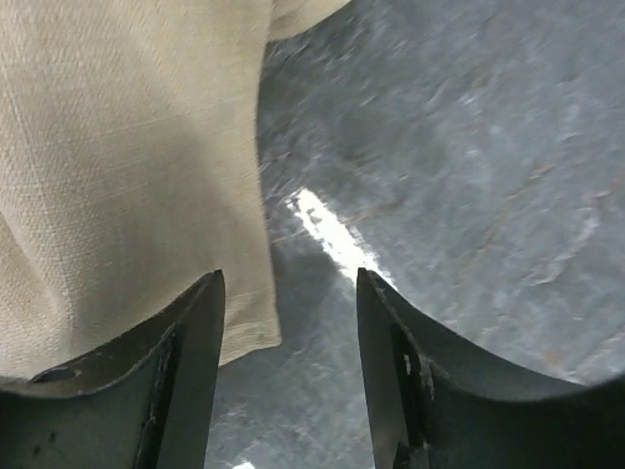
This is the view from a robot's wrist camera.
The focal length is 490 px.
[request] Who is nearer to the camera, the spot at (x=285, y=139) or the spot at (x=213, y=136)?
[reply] The spot at (x=213, y=136)
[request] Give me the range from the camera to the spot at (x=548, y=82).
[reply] About 18.4 cm
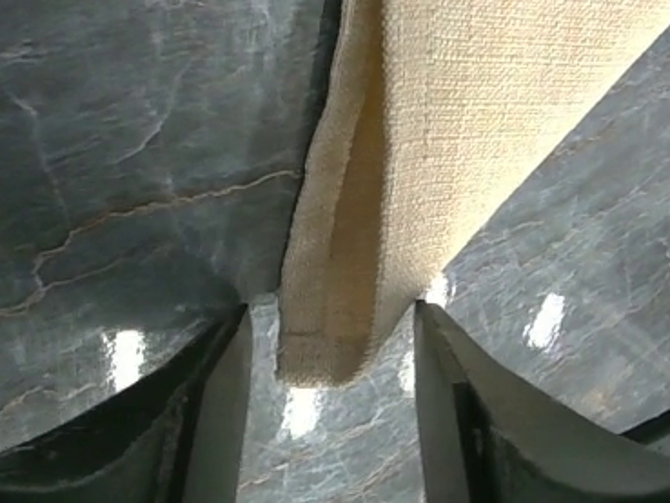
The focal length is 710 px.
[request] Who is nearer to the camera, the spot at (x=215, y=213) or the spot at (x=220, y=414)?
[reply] The spot at (x=220, y=414)
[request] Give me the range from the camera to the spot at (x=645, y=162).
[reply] About 20.5 cm
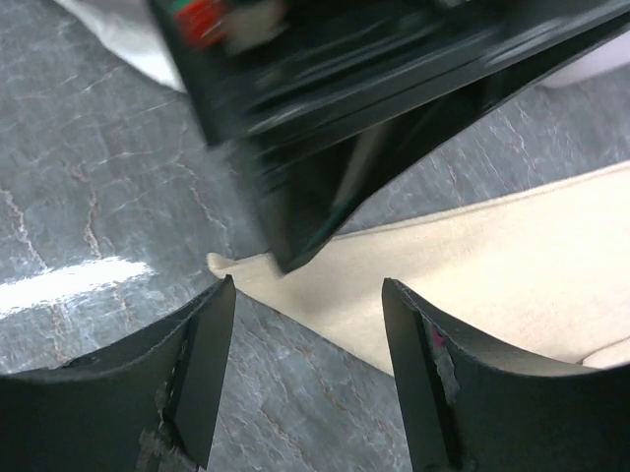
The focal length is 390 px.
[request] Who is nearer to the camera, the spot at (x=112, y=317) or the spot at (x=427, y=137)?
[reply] The spot at (x=427, y=137)
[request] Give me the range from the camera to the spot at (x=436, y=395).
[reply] About 8.9 cm
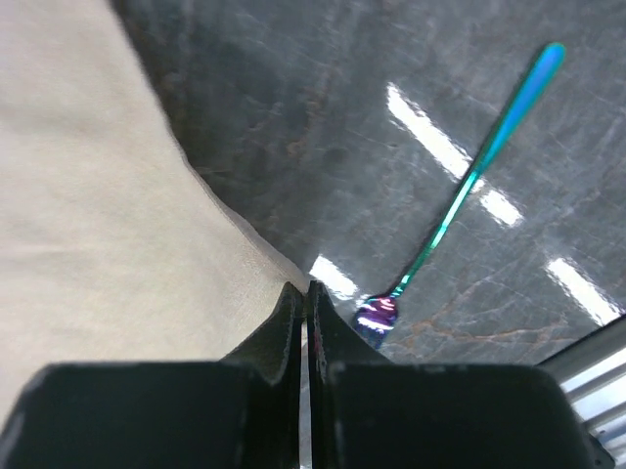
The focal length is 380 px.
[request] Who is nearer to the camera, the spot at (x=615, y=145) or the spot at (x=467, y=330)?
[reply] The spot at (x=615, y=145)
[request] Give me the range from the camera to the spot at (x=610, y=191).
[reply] About 19.4 cm
